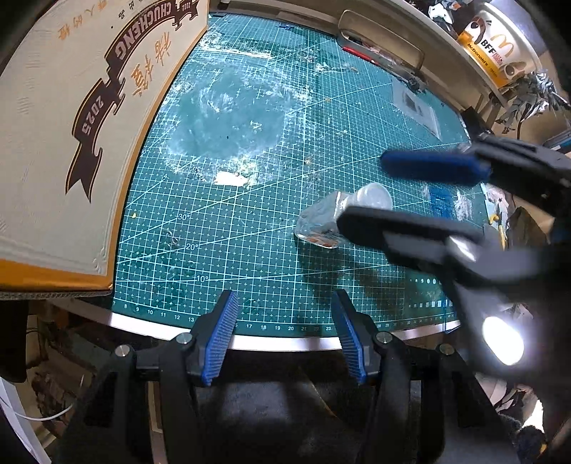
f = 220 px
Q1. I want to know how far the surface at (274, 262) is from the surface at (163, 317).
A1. 9.0 centimetres.

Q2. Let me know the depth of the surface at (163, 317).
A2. 12.8 centimetres.

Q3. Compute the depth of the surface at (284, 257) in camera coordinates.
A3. 16.1 centimetres.

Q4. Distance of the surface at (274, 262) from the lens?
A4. 15.8 centimetres.

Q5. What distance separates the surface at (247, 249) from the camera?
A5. 15.5 centimetres.

